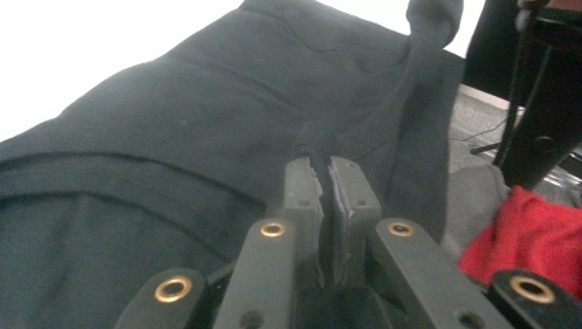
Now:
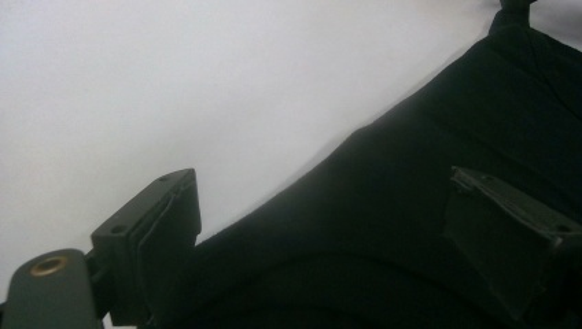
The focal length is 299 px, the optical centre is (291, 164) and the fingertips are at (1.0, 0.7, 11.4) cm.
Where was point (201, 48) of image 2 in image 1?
out of view
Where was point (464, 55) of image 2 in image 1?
[222, 16]
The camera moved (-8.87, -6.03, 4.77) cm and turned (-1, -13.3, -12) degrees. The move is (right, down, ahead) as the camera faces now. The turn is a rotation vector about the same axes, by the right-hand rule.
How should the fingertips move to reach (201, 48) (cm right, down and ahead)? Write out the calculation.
Match in image 1: out of view, so can't triangulate
Depth by eye ≈ 21.5 cm
Right of the camera = (x - centre x) * depth / focal length = (201 - 291) * 21.5 / 299 = -6.5 cm
Down from the camera = (y - centre y) * depth / focal length = (48 - 164) * 21.5 / 299 = -8.3 cm
Offset = (right, down, depth) - fingertips = (-6.5, -8.3, 21.5) - (1.0, 0.7, 11.4) = (-7.5, -9.0, 10.1) cm
Between the fingers? no
